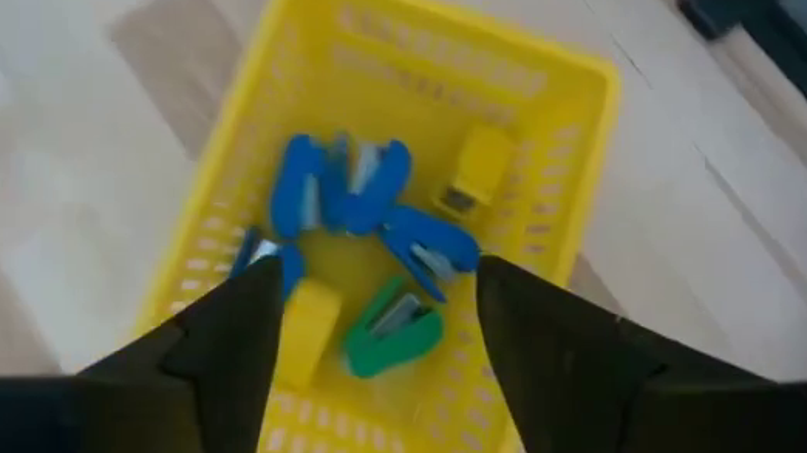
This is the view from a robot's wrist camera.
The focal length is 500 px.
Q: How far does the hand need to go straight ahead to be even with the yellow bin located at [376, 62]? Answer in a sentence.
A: Counting only the direction the gripper points, the yellow bin is ahead of the jaw tips by 106mm.
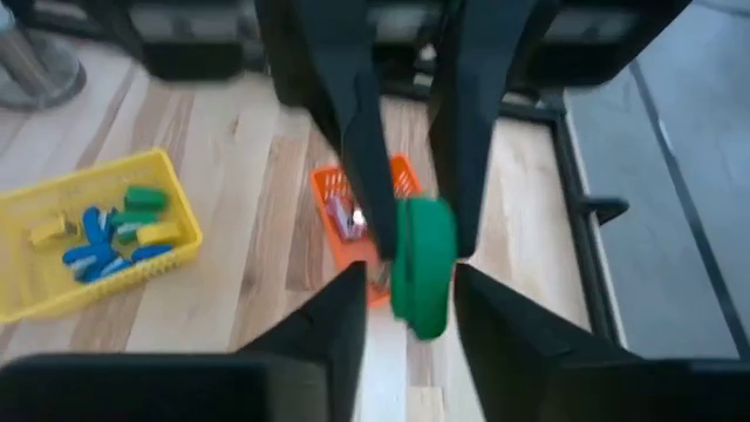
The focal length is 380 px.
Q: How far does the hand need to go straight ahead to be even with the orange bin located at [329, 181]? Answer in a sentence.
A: Counting only the direction the gripper points, the orange bin is ahead of the jaw tips by 305mm.
